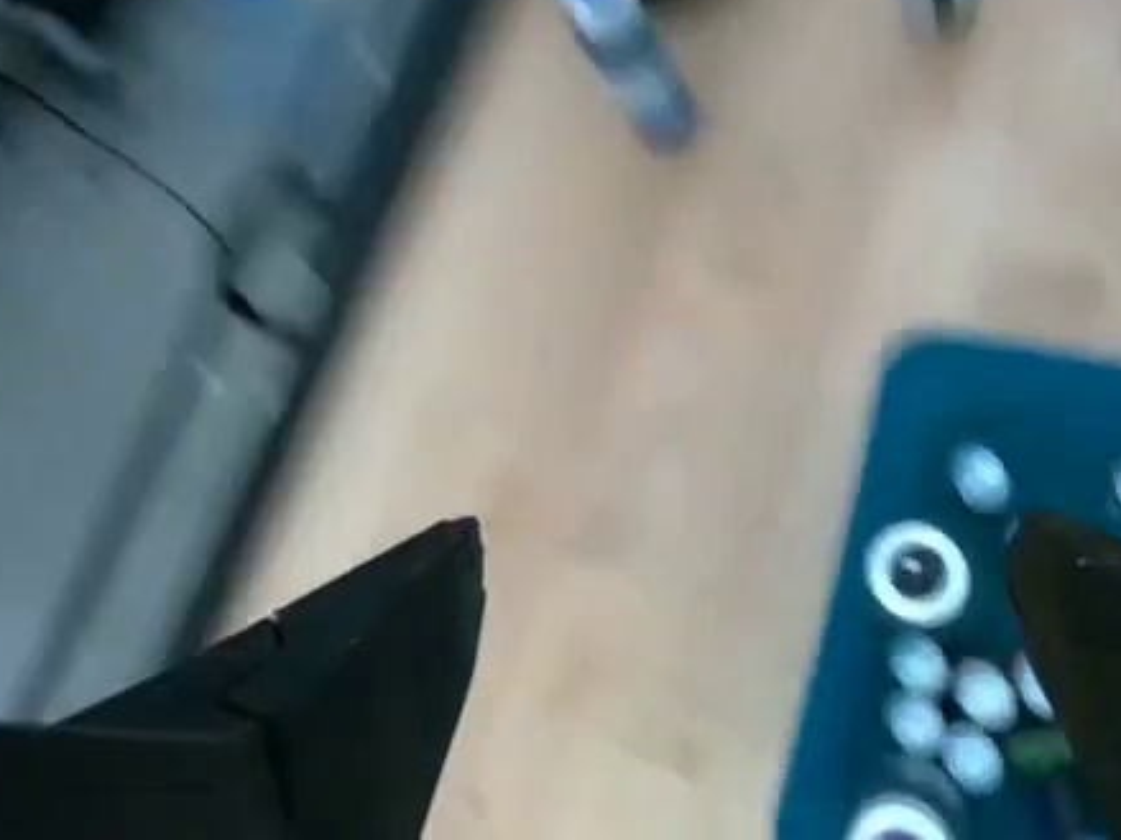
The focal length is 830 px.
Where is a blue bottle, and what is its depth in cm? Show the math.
Location: (619, 37)
Edge pixels: (588, 52), (647, 17)
Apparent span = √((647 − 588)² + (52 − 17)²) = 69 px
Real span ≈ 2.9 cm
Distance from the camera = focal length × real span / apparent span = 830 × 2.9 / 69 = 34.9 cm
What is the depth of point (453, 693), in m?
0.09
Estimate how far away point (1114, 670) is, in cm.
8.4
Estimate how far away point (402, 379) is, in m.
0.42
